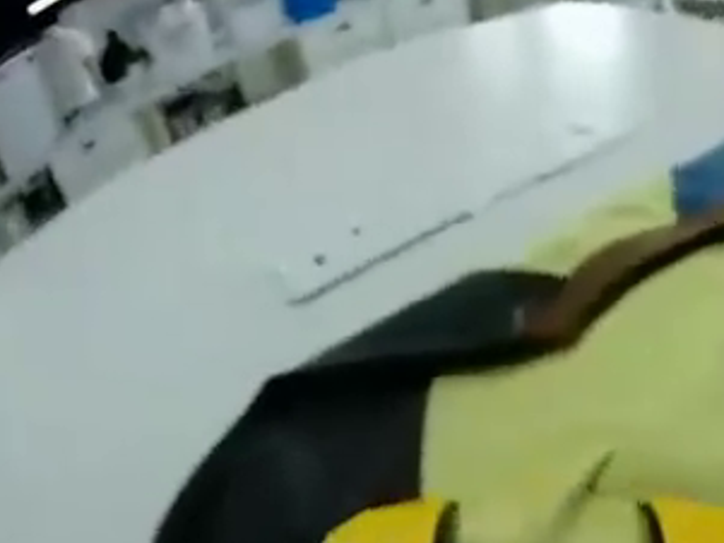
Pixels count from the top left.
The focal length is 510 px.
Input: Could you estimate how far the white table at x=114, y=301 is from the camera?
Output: About 16.5 inches from the camera.
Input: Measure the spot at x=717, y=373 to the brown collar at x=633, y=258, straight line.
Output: Around 3.0 inches, point to point.
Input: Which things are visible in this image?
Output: A white table, multicoloured fabric, yellow gripper tips and blurred background clutter are visible.
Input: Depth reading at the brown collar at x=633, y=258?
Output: I'd estimate 8.6 inches.
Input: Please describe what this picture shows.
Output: A blurry, tilted view shows fabric in pale yellow-green, black, brown and blue lying on a white table, with yellow gripper tips at the bottom edge and a cluttered background.
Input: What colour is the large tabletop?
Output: White
